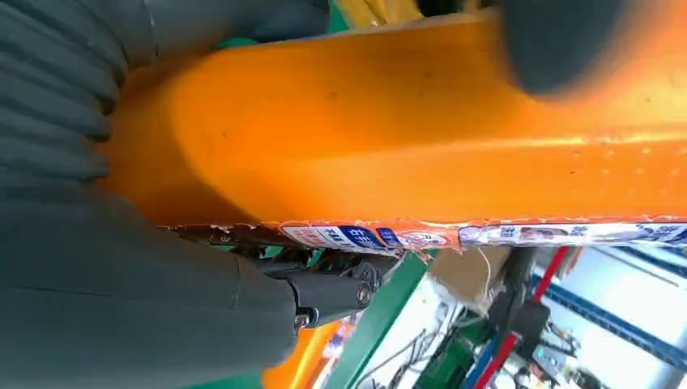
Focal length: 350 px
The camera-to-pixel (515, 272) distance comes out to 0.8 metres.
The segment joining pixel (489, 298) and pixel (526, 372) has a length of 3.6 metres.
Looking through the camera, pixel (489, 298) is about 0.8 metres away.
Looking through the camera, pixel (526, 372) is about 3.6 metres away.
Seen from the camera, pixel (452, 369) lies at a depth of 2.3 metres.
